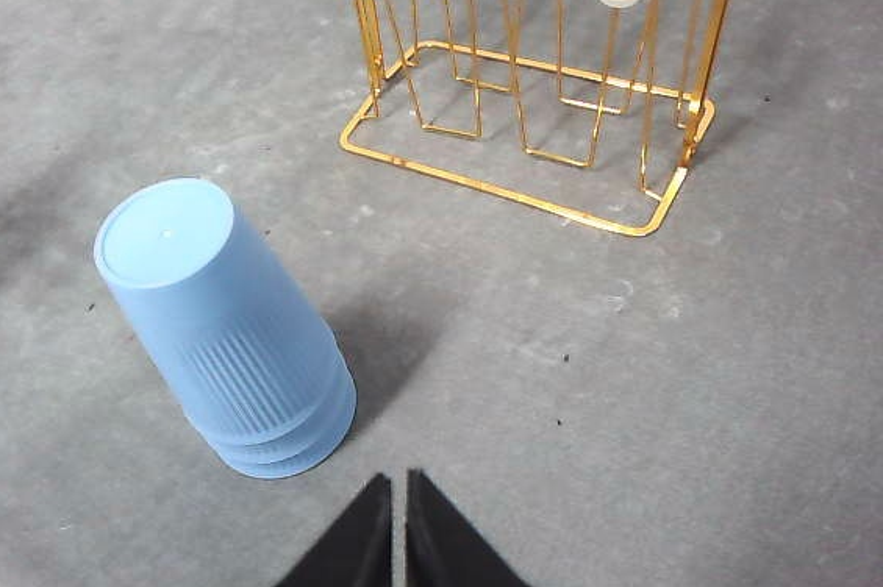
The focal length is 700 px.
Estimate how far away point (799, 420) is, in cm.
34.0
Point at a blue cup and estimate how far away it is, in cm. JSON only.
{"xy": [232, 333], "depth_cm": 28.3}
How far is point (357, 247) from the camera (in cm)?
45.1
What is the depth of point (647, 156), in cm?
45.3
